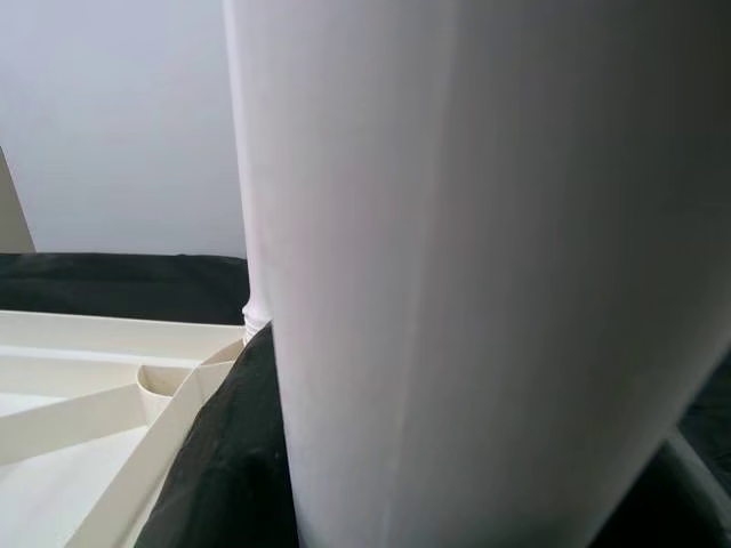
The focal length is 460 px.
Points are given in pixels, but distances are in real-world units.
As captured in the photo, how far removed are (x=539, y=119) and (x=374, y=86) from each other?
0.60 inches

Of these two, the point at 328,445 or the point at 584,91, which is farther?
the point at 328,445

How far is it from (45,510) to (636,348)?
32.1 centimetres

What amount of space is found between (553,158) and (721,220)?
18 millimetres

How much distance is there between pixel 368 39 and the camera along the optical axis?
0.137 feet

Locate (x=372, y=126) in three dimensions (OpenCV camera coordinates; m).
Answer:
(0.001, -0.014, 0.045)

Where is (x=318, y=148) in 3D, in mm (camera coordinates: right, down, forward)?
(-5, -12, 49)

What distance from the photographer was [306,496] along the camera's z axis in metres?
0.07

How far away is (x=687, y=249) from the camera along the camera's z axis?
1.76 inches

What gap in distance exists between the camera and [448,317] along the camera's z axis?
50mm

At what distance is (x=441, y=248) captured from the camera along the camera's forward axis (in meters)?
0.05

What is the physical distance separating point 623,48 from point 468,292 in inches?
0.99

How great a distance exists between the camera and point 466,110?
42 mm

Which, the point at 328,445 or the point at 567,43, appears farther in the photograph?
the point at 328,445

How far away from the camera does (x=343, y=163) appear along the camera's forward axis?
0.155 ft

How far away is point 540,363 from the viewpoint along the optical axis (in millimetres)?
50

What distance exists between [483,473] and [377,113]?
0.04 meters

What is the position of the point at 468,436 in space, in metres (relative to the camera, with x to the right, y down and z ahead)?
(0.013, 0.021, 0.056)

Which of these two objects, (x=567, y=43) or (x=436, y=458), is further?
(x=436, y=458)

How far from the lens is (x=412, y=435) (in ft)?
0.19
